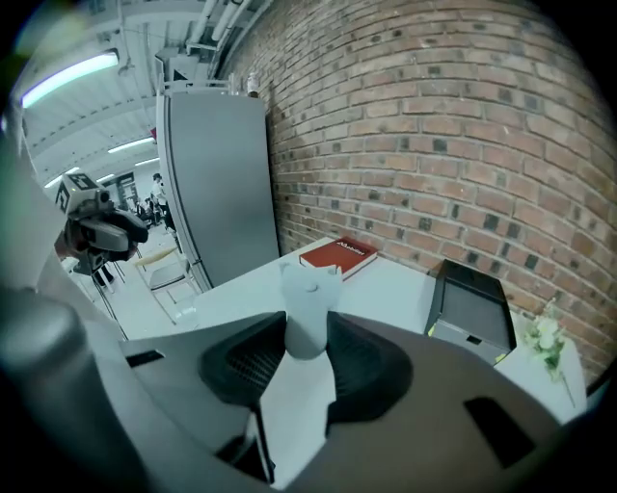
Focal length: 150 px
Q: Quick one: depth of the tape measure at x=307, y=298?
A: 0.109 metres
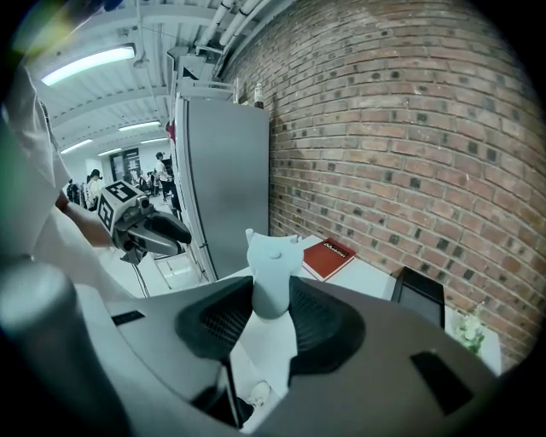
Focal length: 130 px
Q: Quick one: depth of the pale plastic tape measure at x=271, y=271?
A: 0.107 metres
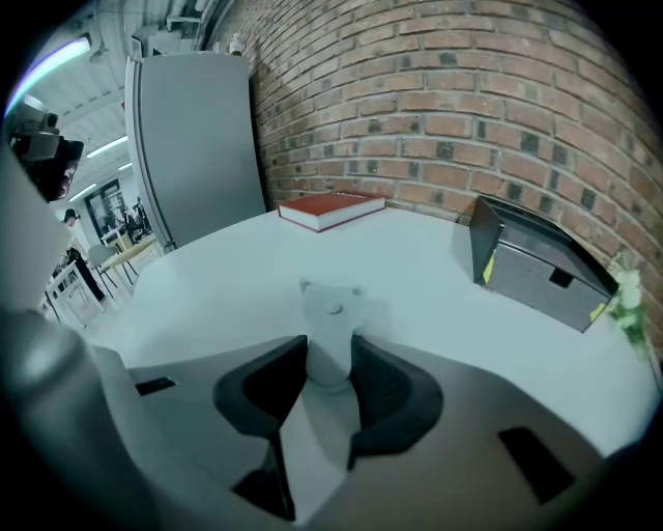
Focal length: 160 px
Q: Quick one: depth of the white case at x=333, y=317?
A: 0.108 metres
